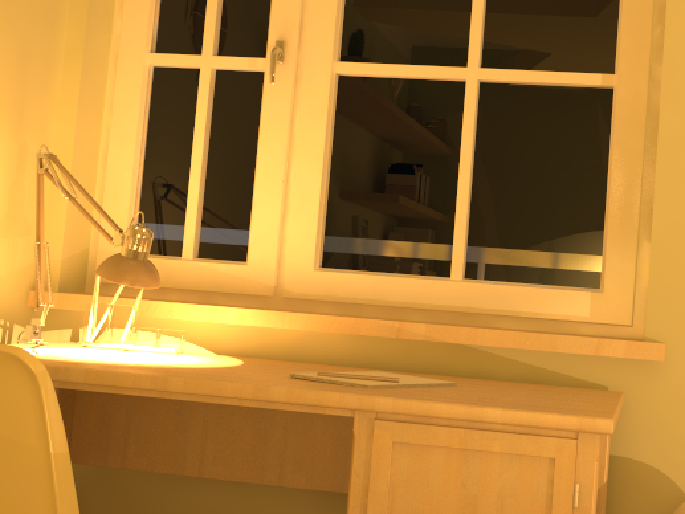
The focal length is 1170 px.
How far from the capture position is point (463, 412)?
211cm

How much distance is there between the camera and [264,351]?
9.68 ft

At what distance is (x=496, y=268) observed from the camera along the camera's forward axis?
2964 millimetres

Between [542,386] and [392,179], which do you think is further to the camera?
[392,179]

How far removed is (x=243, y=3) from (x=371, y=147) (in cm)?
54

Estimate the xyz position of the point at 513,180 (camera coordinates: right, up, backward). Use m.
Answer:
(0.44, 0.19, -2.96)

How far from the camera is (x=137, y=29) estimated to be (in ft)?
10.6

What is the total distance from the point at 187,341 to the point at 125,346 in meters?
0.20

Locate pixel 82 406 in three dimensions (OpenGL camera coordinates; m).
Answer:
(-0.63, -0.36, -2.99)

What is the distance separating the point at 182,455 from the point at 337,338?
0.46 metres

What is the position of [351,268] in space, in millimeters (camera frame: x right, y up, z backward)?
(25, -29, -3062)

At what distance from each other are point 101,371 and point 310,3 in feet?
4.10

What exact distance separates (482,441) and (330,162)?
117 cm

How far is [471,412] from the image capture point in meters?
2.11

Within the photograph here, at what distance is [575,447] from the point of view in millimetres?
2068

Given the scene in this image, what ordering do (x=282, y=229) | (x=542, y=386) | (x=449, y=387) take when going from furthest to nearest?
(x=282, y=229), (x=542, y=386), (x=449, y=387)

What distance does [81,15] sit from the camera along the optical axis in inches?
123

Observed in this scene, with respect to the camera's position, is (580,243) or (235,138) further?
(235,138)

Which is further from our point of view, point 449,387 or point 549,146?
point 549,146

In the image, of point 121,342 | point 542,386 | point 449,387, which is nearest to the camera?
point 449,387

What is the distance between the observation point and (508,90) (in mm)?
2977

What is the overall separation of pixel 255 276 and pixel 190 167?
353 mm

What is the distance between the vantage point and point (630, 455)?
2.71 meters
